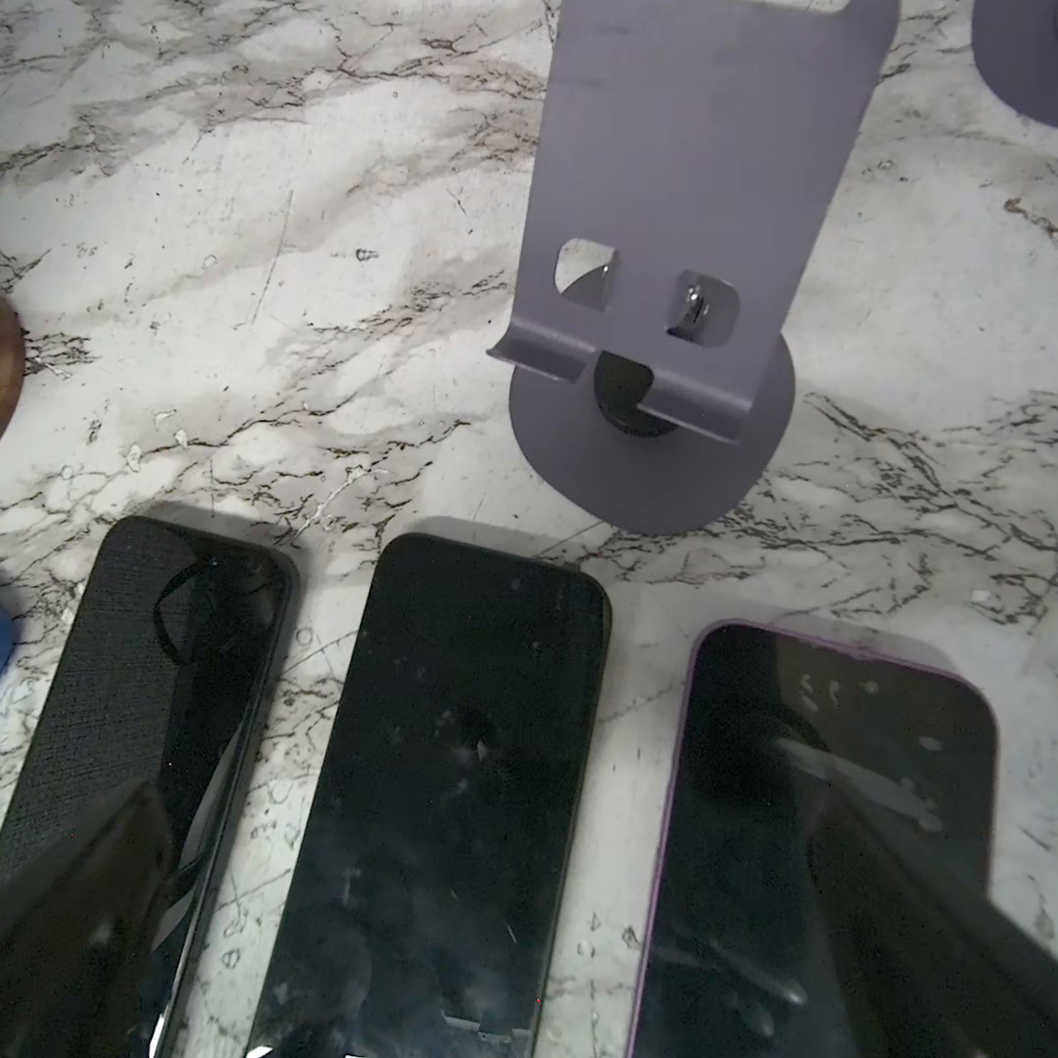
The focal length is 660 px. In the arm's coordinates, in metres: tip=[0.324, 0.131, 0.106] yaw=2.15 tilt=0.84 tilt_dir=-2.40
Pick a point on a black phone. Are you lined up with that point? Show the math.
Black phone: pixel (187, 605)
Going straight down, the gripper lands at: (559, 782)
Offset right in the image ≈ -0.118 m
Offset up in the image ≈ 0.046 m
Image right, in the arm's axes = (cos(yaw), sin(yaw)) = (cos(2.15), sin(2.15)) = (-0.547, 0.837)
Image up, in the arm's axes = (-sin(yaw), cos(yaw)) = (-0.837, -0.547)
Move = offset right × image right + offset up × image up = -0.118 × (-0.547, 0.837) + 0.046 × (-0.837, -0.547) = (0.026, -0.124) m
New position = tip + move = (0.324, 0.131) + (0.026, -0.124) = (0.350, 0.007) m
Distance to move = √(0.026² + (-0.124)²) = 0.127 m
Lined up (within 0.02 m)? 0.127 ≥ 0.02, so no
